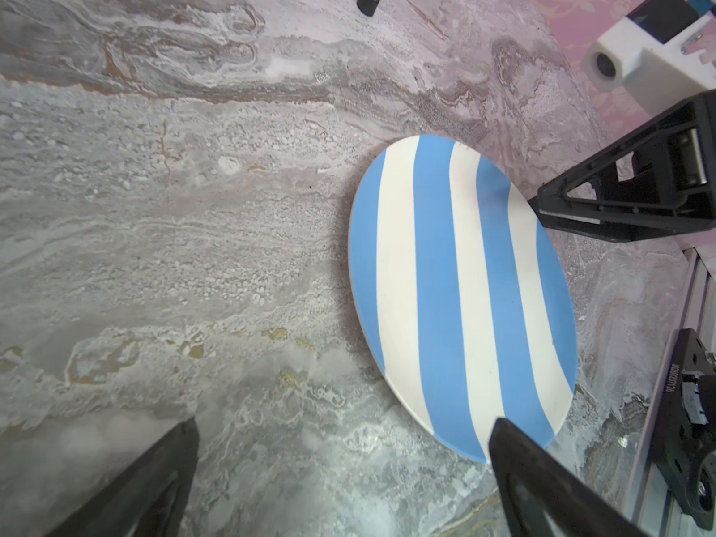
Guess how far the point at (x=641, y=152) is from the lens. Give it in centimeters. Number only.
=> 19.7
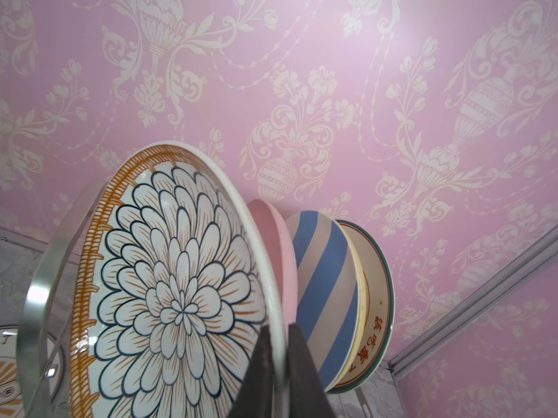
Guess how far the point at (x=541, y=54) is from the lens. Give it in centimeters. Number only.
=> 37.3
